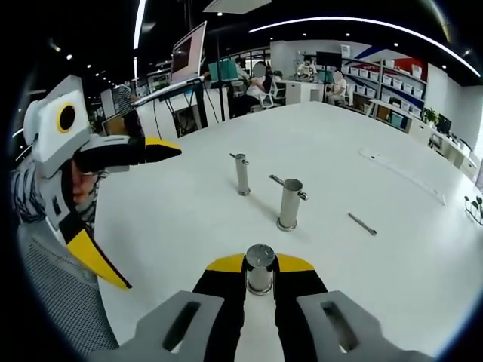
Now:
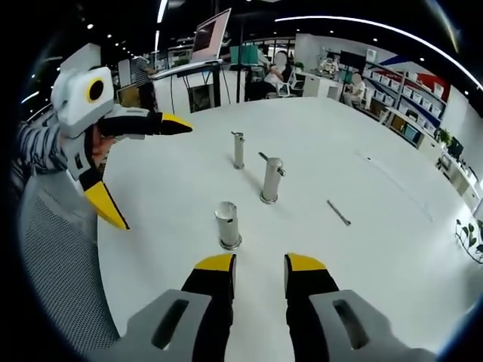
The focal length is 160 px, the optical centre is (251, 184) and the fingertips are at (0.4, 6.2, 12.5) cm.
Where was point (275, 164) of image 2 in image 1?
[295, 188]
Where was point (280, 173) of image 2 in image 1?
[301, 196]
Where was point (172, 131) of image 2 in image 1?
[159, 157]
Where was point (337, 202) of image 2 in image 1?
[358, 213]
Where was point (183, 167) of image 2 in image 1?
[181, 200]
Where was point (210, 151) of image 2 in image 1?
[208, 177]
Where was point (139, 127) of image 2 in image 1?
[121, 157]
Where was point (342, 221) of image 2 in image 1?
[367, 232]
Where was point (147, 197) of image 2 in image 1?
[146, 240]
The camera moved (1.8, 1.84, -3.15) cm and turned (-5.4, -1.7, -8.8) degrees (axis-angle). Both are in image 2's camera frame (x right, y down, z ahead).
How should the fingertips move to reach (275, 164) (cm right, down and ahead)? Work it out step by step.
Same point in image 1: (295, 188)
Lens distortion: small
Without the rotation = (295, 188) rotated by (5.4, 1.7, 8.8) degrees = (300, 180)
Shift in x = 300 - 275 = 25 px
Pixels from centre = 300 - 251 = 49 px
Depth = (focal length · move right - pixels from centre · move ahead) / shift = (160 · 1.8 - 49 · (-3.15)) / 25 = (288 - (-154.35)) / 25 = 442.35 / 25 = 17.7 cm
Right of the camera = (x - centre x) · depth / focal length = (275 - 251) · 17.7 / 160 = 2.7 cm
Down from the camera = (y - centre y) · depth / focal length = (164 - 184) · 17.7 / 160 = -2.2 cm
Offset = (right, down, depth) - fingertips = (2.7, -2.2, 17.7) - (0.4, 6.2, 12.5) = (2.3, -8.4, 5.2) cm
Between the fingers? no
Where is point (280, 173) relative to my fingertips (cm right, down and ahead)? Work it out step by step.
Same point in image 1: (301, 196)
Lens distortion: small
Without the rotation = (301, 196) rotated by (5.4, 1.7, 8.8) degrees = (305, 189)
Shift in x = 305 - 280 = 25 px
Pixels from centre = 305 - 251 = 54 px
Depth = (focal length · move right - pixels from centre · move ahead) / shift = (160 · 1.8 - 54 · (-3.15)) / 25 = (288 - (-170.1)) / 25 = 458.1 / 25 = 18.3 cm
Right of the camera = (x - centre x) · depth / focal length = (280 - 251) · 18.3 / 160 = 3.3 cm
Down from the camera = (y - centre y) · depth / focal length = (173 - 184) · 18.3 / 160 = -1.3 cm
Offset = (right, down, depth) - fingertips = (3.3, -1.3, 18.3) - (0.4, 6.2, 12.5) = (2.9, -7.5, 5.8) cm
Between the fingers? no
